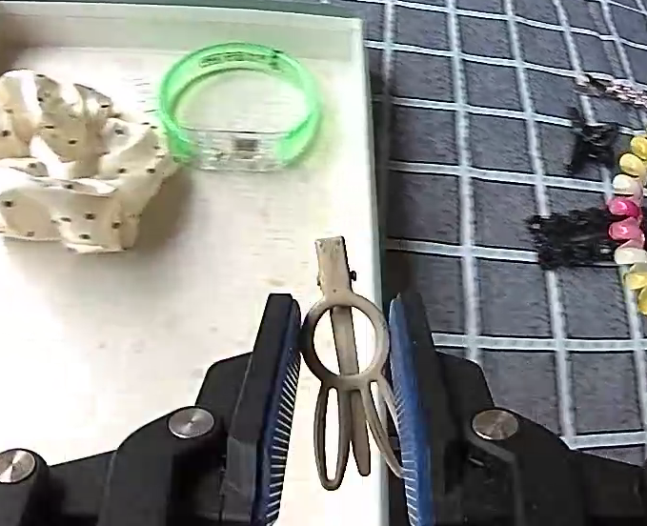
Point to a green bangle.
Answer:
(241, 115)

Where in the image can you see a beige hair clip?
(346, 358)

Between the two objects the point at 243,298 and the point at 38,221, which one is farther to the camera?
the point at 243,298

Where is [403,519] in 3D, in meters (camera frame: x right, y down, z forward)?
(0.028, 0.095, 0.200)

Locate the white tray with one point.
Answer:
(112, 368)

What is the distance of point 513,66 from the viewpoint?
12.59 inches

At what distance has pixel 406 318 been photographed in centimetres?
11.3

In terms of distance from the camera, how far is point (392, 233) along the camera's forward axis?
0.257 m

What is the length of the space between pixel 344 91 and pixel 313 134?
0.111 ft

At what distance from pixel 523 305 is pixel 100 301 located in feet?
0.578

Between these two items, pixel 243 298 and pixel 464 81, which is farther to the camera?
pixel 464 81

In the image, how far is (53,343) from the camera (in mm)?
214

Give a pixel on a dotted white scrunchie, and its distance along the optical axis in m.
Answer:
(60, 163), 0.210 m

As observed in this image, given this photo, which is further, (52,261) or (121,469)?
(52,261)

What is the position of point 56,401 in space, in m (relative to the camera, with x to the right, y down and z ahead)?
(-0.100, 0.055, 0.203)

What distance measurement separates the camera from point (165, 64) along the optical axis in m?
0.291

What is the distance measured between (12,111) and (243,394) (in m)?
0.174

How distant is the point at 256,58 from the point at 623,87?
22.3 centimetres

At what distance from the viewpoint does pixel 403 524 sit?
199 millimetres

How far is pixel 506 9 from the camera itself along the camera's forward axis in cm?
34.5

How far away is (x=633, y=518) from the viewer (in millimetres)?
68
